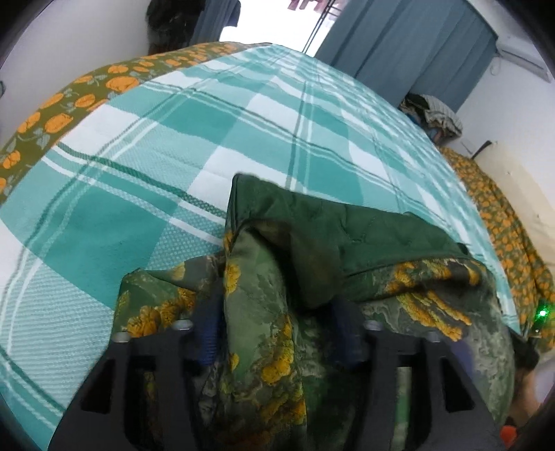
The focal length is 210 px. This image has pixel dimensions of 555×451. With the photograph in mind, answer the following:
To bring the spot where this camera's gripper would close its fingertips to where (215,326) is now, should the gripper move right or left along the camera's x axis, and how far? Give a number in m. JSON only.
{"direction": "left", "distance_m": 0.024}

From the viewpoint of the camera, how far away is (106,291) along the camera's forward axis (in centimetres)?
8.3

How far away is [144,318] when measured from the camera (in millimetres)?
75

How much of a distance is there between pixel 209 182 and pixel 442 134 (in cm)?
263.9

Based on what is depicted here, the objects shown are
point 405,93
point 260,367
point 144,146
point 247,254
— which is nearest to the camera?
point 260,367

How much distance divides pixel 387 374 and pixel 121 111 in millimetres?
287

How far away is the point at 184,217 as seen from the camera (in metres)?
0.130

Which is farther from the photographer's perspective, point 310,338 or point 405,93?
point 405,93

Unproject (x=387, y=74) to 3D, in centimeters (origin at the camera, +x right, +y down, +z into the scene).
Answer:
(106.2, -152.6, 143.7)

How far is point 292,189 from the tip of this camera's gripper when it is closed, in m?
0.097

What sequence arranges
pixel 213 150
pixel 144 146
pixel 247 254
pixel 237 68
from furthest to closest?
pixel 237 68, pixel 213 150, pixel 144 146, pixel 247 254

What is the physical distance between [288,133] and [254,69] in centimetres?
29.2

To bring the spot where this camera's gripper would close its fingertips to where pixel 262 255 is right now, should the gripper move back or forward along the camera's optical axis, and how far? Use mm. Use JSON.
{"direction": "back", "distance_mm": 31}

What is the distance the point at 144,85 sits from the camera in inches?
7.70

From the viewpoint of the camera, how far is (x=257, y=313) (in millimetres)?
83

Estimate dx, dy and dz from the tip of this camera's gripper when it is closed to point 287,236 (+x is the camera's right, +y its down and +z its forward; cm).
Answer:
(0.5, -3.2, -2.9)

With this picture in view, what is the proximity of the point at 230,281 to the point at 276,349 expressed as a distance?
0.115 feet

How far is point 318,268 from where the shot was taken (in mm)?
97

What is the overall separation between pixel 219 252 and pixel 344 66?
7.380 ft

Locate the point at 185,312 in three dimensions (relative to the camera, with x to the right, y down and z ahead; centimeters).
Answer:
(-4.5, 3.9, 9.1)

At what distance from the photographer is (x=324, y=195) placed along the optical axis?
207 mm

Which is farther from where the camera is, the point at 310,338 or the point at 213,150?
the point at 213,150

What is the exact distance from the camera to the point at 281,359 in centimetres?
7.2

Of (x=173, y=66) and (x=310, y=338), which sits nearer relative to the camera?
(x=310, y=338)

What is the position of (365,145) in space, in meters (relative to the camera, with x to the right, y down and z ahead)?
(0.166, -0.162, 0.355)

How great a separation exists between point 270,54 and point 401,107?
1.787 metres

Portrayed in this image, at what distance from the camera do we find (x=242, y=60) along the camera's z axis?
41.8 centimetres
